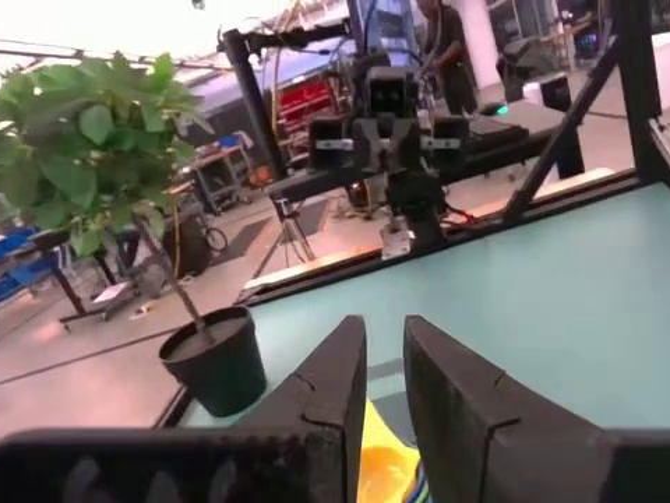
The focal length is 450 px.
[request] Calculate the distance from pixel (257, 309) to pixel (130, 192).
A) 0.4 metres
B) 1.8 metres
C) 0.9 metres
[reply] A
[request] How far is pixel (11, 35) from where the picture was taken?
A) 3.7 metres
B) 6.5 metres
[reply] A
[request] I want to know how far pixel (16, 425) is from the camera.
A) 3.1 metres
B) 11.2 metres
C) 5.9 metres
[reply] A
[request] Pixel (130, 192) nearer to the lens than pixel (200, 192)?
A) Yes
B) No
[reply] A
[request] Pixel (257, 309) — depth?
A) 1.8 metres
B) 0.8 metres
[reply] B
